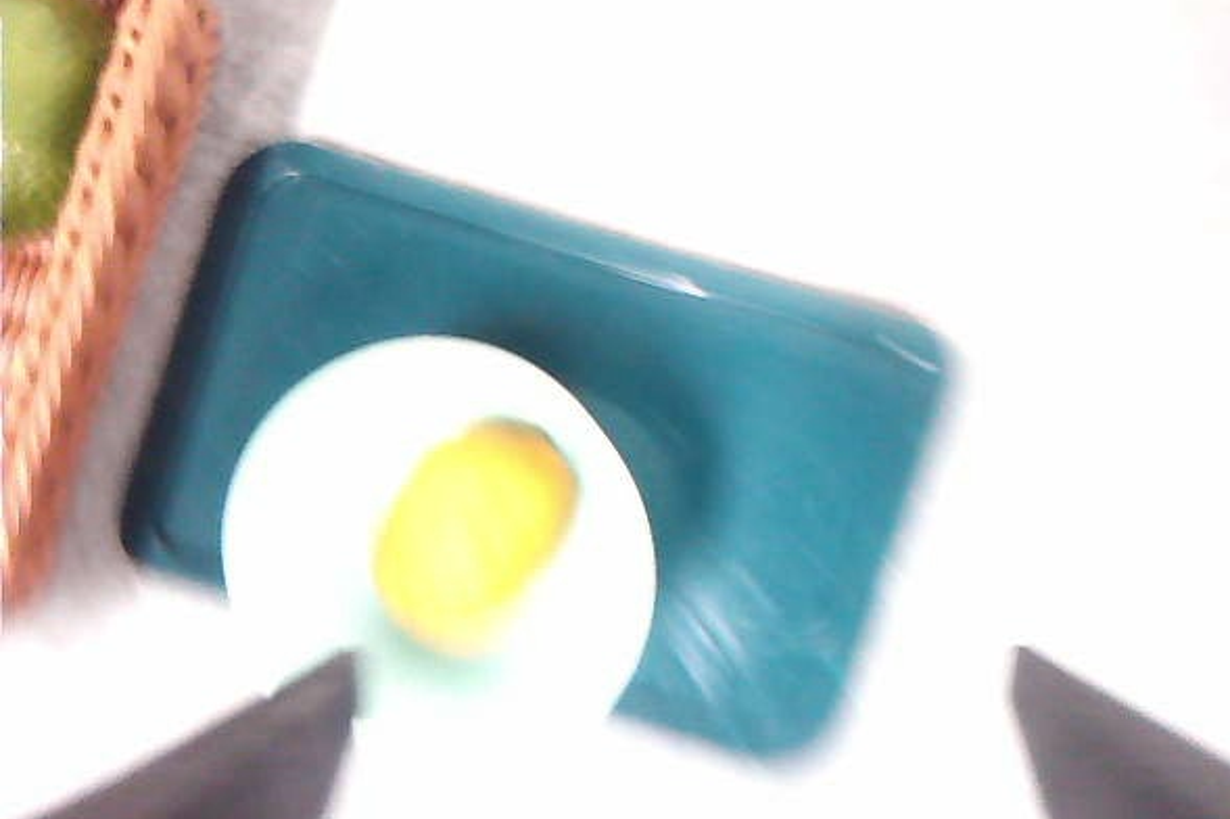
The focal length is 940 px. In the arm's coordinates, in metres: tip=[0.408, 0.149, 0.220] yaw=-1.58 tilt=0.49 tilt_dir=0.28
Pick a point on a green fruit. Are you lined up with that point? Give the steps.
Green fruit: at (57, 34)
Going straight down, the gripper lands at: (769, 593)
Gap right in the image ~ -0.206 m
Gap up in the image ~ 0.165 m
Image right, in the arm's axes = (cos(yaw), sin(yaw)) = (cos(-1.58), sin(-1.58)) = (-0.009, -1.000)
Image up, in the arm's axes = (-sin(yaw), cos(yaw)) = (1.000, -0.009)
Move = gap right * image right + gap up * image up = -0.206 * (-0.009, -1.000) + 0.165 * (1.000, -0.009) = (0.167, 0.205) m
New position = tip + move = (0.408, 0.149) + (0.167, 0.205) = (0.575, 0.354) m
Distance to move = sqrt(0.167**2 + 0.205**2) = 0.264 m
Lined up (within 0.02 m)? 0.264 >= 0.02, so no
